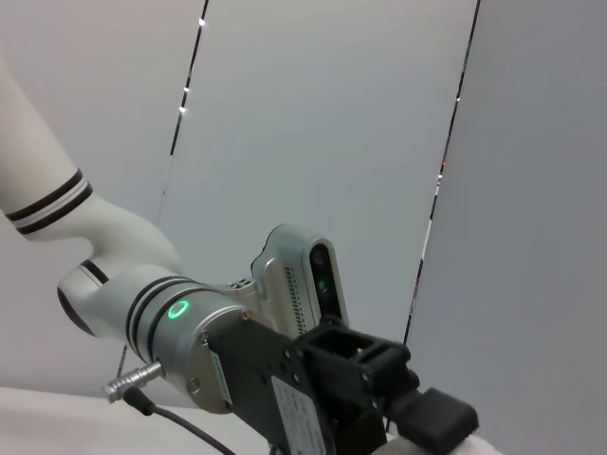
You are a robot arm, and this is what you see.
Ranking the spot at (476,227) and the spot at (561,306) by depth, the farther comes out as the spot at (476,227).
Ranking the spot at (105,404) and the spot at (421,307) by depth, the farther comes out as the spot at (421,307).
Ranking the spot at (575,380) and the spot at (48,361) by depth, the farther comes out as the spot at (48,361).
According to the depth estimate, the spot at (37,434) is 593 millimetres from the camera.
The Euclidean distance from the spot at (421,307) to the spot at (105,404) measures 465 millimetres.
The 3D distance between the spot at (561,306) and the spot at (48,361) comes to 623 millimetres.
